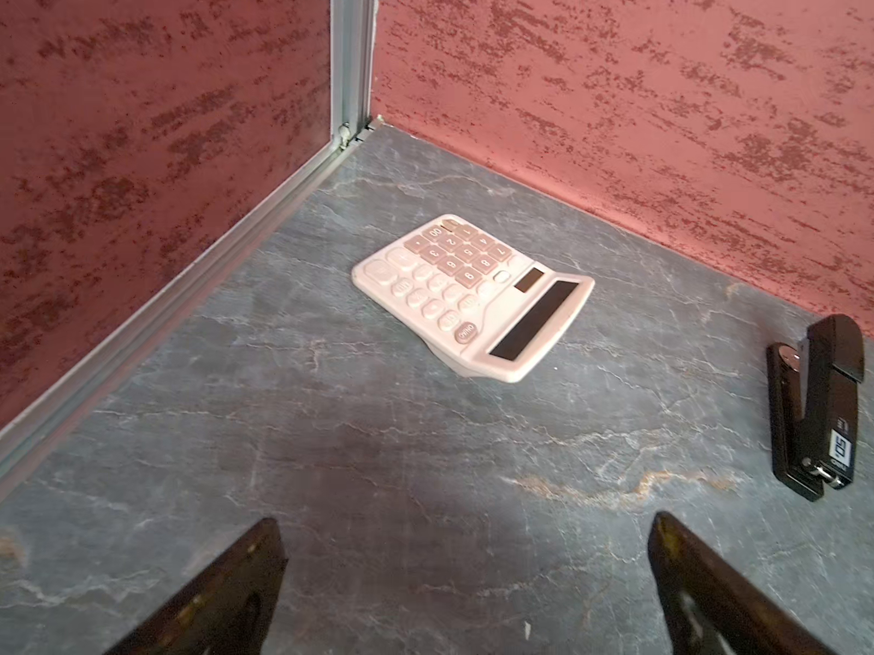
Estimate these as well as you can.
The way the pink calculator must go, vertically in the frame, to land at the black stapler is down.
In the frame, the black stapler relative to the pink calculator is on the right.
